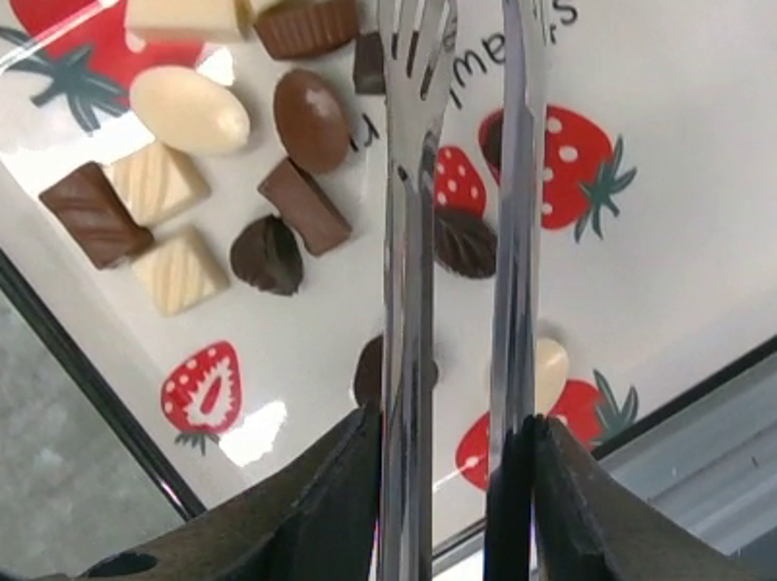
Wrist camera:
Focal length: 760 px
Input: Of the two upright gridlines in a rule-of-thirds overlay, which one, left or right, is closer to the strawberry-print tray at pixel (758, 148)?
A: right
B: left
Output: A
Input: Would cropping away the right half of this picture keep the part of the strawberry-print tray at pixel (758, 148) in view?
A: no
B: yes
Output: A
